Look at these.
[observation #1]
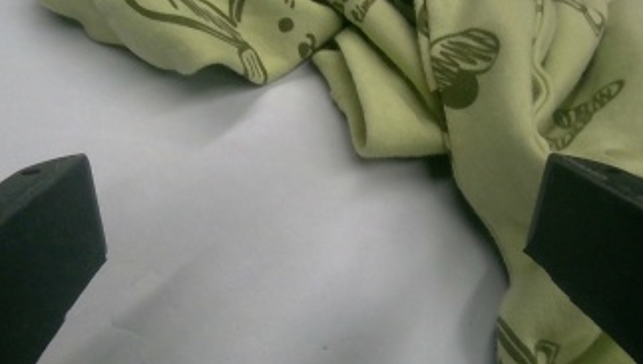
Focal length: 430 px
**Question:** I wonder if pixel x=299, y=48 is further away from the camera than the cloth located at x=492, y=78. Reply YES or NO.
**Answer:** YES

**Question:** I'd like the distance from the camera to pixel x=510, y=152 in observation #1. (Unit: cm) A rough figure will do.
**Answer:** 12 cm

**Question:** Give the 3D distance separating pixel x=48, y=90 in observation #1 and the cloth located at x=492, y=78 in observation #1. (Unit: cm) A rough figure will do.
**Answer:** 14 cm

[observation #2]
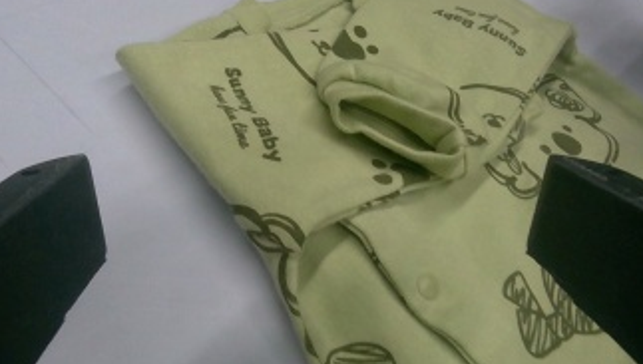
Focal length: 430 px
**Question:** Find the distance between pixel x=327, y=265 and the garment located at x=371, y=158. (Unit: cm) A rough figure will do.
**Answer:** 5 cm

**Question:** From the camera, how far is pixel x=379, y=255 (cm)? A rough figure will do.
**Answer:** 16 cm

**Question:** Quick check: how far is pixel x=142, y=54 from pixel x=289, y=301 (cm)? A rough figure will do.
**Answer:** 11 cm

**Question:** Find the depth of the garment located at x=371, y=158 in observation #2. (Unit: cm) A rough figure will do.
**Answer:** 18 cm

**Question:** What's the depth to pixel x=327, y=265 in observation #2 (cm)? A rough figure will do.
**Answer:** 15 cm

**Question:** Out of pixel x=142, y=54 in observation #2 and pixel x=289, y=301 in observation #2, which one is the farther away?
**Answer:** pixel x=142, y=54 in observation #2

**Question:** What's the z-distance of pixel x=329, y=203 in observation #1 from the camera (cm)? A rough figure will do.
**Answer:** 14 cm

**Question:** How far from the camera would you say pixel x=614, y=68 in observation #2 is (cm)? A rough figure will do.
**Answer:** 29 cm

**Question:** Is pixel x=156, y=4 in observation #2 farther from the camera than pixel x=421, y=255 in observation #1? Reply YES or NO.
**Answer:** YES

